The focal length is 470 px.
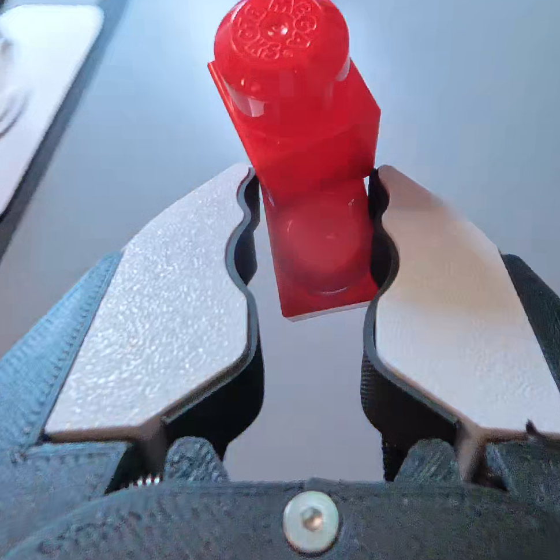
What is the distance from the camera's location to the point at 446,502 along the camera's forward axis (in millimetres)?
55

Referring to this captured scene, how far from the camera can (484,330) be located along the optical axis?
7.7 cm

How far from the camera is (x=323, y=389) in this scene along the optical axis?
0.254 metres

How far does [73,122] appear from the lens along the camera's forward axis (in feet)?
1.294

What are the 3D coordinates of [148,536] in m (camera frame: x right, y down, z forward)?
(-0.013, 0.025, 0.055)

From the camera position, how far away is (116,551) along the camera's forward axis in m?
0.054

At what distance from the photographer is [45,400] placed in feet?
0.238

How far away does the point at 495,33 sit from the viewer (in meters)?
0.245

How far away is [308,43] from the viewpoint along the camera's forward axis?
0.259ft

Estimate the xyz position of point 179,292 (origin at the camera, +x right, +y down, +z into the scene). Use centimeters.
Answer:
(-1.7, 0.1, 8.7)

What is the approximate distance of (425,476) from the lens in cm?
6.1
